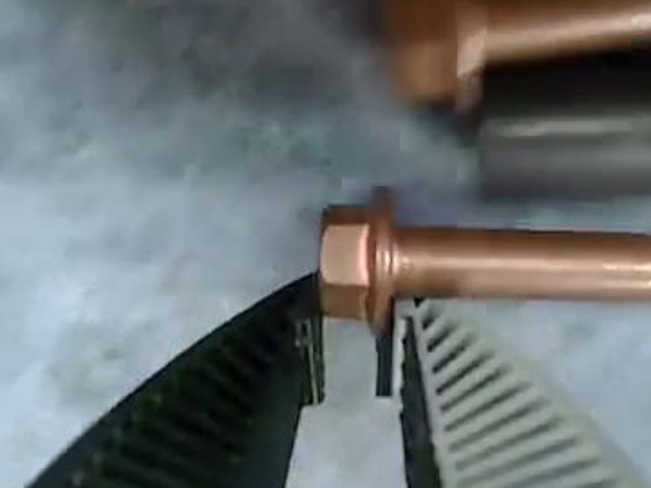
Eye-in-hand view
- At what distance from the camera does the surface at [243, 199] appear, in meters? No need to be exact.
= 0.12
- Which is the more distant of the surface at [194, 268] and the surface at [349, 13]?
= surface at [194, 268]
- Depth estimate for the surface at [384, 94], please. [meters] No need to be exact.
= 0.11
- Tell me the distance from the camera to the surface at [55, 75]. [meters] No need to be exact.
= 0.11
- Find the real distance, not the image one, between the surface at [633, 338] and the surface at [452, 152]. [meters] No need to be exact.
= 0.04
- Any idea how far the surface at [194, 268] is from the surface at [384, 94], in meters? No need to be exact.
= 0.04
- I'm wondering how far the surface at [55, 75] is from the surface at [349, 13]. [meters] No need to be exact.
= 0.04
